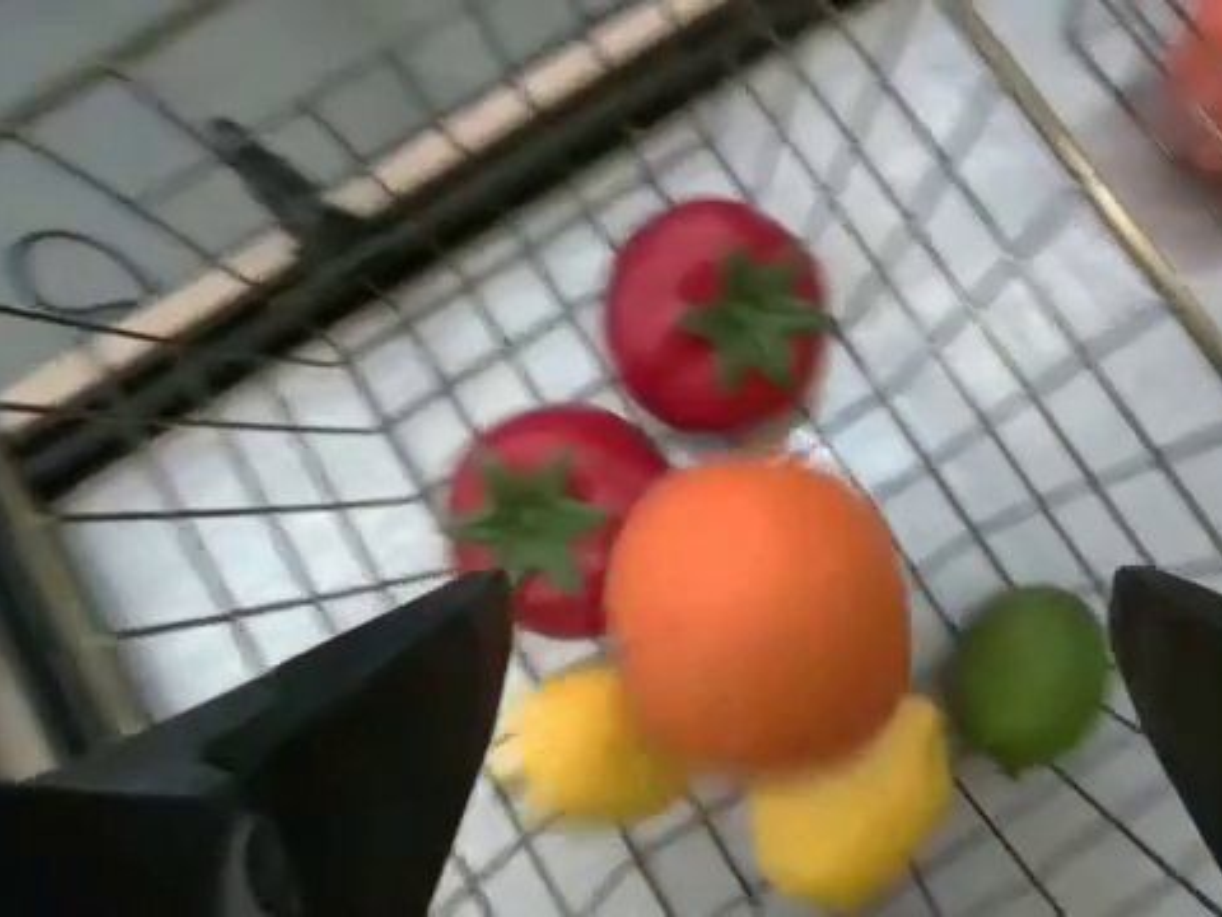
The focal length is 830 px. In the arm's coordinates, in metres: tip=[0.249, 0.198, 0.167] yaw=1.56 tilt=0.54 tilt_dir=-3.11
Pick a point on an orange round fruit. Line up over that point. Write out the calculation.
Orange round fruit: at (754, 612)
Going straight down, the gripper lands at: (793, 615)
Offset right in the picture ≈ -0.008 m
Offset up in the picture ≈ 0.001 m
Picture right, in the arm's axes = (cos(yaw), sin(yaw)) = (cos(1.56), sin(1.56)) = (0.011, 1.000)
Picture up, in the arm's axes = (-sin(yaw), cos(yaw)) = (-1.000, 0.011)
Move = offset right * picture right + offset up * picture up = -0.008 * (0.011, 1.000) + 0.001 * (-1.000, 0.011) = (-0.001, -0.008) m
Target = tip + move = (0.249, 0.198) + (-0.001, -0.008) = (0.248, 0.190) m
Length of the move = sqrt((-0.001)^2 + (-0.008)^2) = 0.008 m
Lined up before the move (within 0.02 m)? 0.008 < 0.02, so yes
